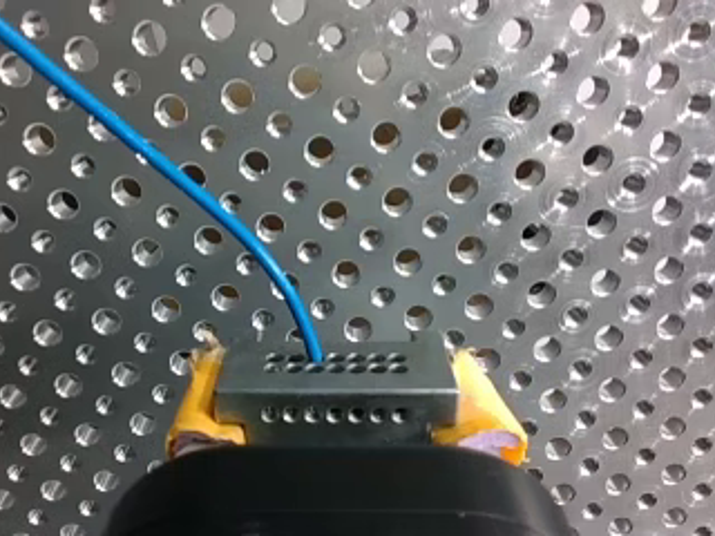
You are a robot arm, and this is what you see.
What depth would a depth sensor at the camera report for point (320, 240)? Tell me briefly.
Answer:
The camera is separated from point (320, 240) by 8.2 inches.
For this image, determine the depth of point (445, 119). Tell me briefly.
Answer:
In this image, the depth of point (445, 119) is roughly 8.0 inches.
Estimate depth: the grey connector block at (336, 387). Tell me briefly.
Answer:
In camera coordinates, the grey connector block at (336, 387) has a depth of 4.7 inches.
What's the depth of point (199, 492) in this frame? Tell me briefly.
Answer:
Relative to the camera, point (199, 492) sits at a depth of 3.1 inches.
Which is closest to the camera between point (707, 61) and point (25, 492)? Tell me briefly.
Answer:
Between point (707, 61) and point (25, 492), the one more in the foreground is point (707, 61).
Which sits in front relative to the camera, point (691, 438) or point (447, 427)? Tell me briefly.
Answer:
Measured from the camera, the closer of point (691, 438) and point (447, 427) is point (447, 427).
